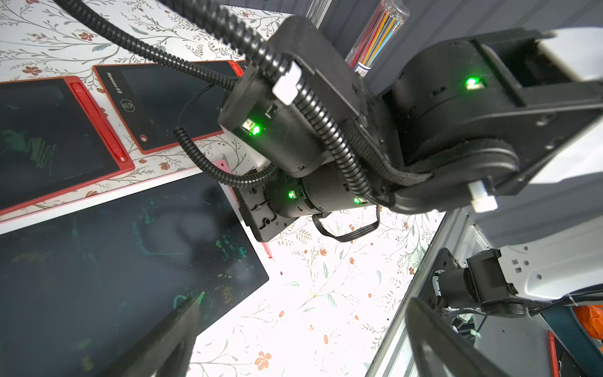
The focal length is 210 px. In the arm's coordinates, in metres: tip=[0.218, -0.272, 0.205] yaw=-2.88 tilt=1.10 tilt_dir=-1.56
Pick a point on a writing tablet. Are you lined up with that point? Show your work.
Writing tablet: at (61, 148)
Where the gripper would land, going straight down: (226, 323)
Error right in the image ≈ -0.206 m
Error up in the image ≈ 0.150 m
Image right, in the arm's axes = (cos(yaw), sin(yaw)) = (cos(-2.88), sin(-2.88)) = (-0.966, -0.259)
Image up, in the arm's axes = (-sin(yaw), cos(yaw)) = (0.259, -0.966)
Move = error right × image right + error up × image up = -0.206 × (-0.966, -0.259) + 0.150 × (0.259, -0.966) = (0.238, -0.092) m
Goal = tip + move = (0.218, -0.272) + (0.238, -0.092) = (0.456, -0.364) m
Length of the move = √(0.238² + (-0.092)²) = 0.255 m
Lined up (within 0.02 m)? 0.255 ≥ 0.02, so no
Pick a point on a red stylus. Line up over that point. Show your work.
Red stylus: at (80, 92)
Where the gripper would land, going straight down: (226, 323)
Error right in the image ≈ -0.223 m
Error up in the image ≈ 0.227 m
Image right, in the arm's axes = (cos(yaw), sin(yaw)) = (cos(-2.88), sin(-2.88)) = (-0.966, -0.259)
Image up, in the arm's axes = (-sin(yaw), cos(yaw)) = (0.259, -0.966)
Move = error right × image right + error up × image up = -0.223 × (-0.966, -0.259) + 0.227 × (0.259, -0.966) = (0.274, -0.162) m
Goal = tip + move = (0.218, -0.272) + (0.274, -0.162) = (0.492, -0.434) m
Length of the move = √(0.274² + (-0.162)²) = 0.318 m
Lined up before the move (within 0.02 m)? 0.318 ≥ 0.02, so no
